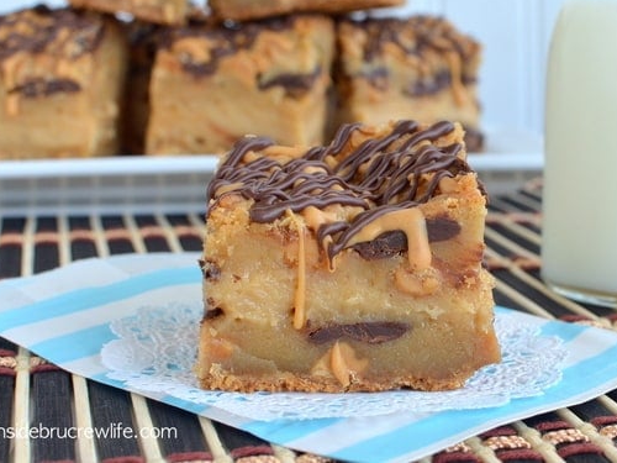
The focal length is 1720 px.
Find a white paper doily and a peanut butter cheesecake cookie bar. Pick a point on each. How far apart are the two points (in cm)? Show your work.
White paper doily: pixel (175, 357), depth ~ 39.2 cm
Peanut butter cheesecake cookie bar: pixel (346, 263), depth ~ 37.4 cm
Gap across the image ~ 4.4 cm
Depth gap = 39.2 - 37.4 = 1.8 cm
Straight-line distance = sqrt(gap across the image**2 + depth gap**2) = sqrt(4.4**2 + 1.8**2) = 4.8 cm
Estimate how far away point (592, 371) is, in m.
0.387
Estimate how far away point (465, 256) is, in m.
0.376
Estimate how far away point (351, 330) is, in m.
0.377
